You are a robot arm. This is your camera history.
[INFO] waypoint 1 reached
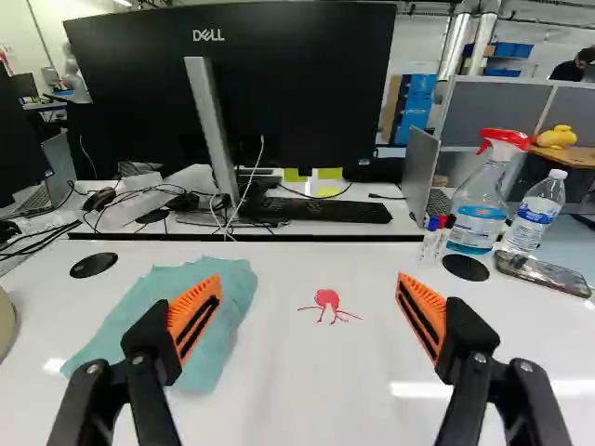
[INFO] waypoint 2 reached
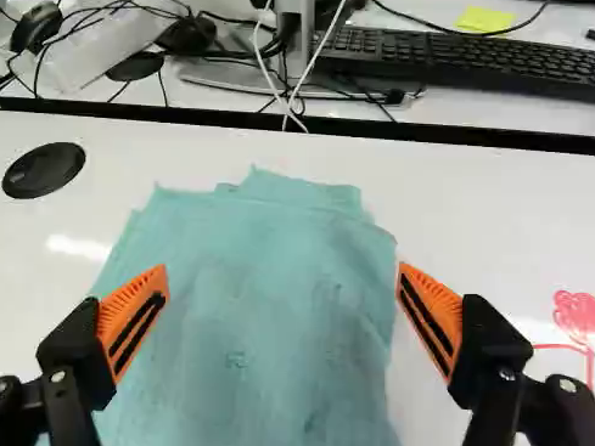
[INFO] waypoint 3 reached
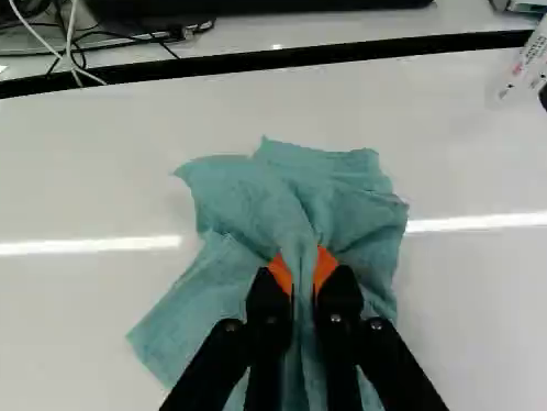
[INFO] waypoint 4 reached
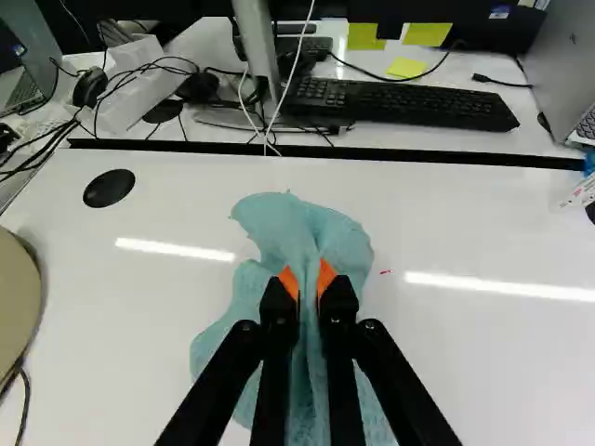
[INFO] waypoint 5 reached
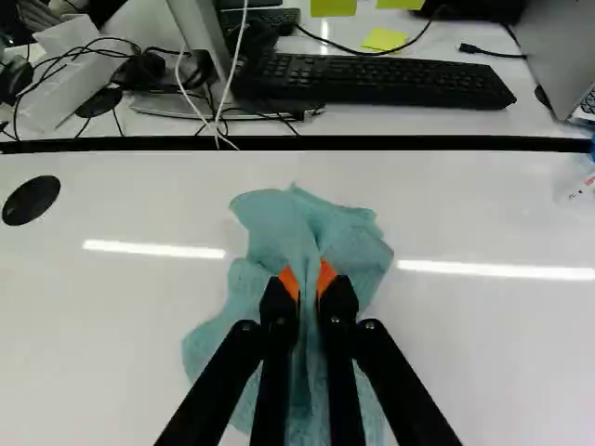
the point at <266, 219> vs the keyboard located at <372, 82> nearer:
point at <266, 219>
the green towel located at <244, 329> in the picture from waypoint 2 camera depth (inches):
8
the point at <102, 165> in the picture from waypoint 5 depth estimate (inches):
13
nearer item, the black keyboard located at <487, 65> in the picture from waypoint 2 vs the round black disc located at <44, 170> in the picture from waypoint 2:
round black disc
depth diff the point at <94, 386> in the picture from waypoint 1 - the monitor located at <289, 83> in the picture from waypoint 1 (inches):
-17
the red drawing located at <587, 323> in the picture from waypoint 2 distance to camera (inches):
9
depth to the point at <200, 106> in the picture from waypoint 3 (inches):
12
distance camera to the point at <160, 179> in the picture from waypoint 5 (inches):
12
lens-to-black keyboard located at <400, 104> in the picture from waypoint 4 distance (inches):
16
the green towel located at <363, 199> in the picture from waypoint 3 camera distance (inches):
8
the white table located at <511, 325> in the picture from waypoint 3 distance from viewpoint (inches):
7
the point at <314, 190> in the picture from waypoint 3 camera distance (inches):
8
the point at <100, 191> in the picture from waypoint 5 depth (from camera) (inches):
12
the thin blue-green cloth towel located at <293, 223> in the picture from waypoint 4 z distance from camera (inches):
7
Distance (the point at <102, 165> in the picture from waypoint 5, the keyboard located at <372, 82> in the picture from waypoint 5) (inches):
17
